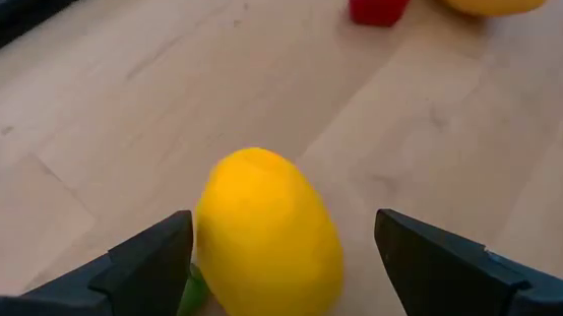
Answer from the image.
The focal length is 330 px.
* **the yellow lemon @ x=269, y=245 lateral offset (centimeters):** left: 0.5
